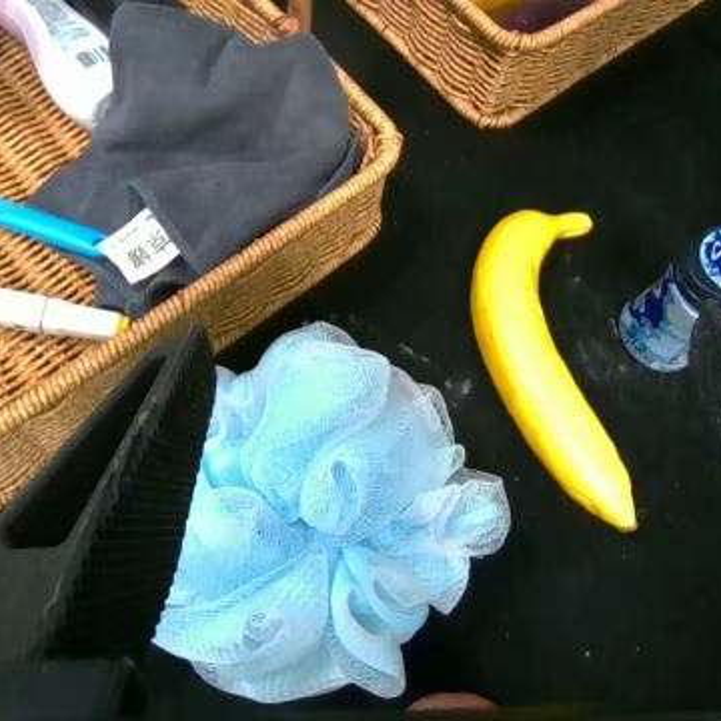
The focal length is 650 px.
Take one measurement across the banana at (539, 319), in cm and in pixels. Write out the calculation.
Physical size: about 15.7 cm
Endpoints: (523, 210), (565, 492)
Apparent size = sqrt((565 - 523)^2 + (492 - 210)^2) = 285 px
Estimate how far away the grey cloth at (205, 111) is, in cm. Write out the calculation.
Physical size: about 15.8 cm
Endpoints: (57, 211), (313, 40)
Apparent size = sqrt((313 - 57)^2 + (211 - 40)^2) = 308 px
Distance from the camera = focal length * physical size / apparent size = 650 * 15.8 / 308 = 33.3 cm
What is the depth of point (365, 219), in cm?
34.5
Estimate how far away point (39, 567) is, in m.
0.070
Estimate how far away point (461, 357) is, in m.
0.354
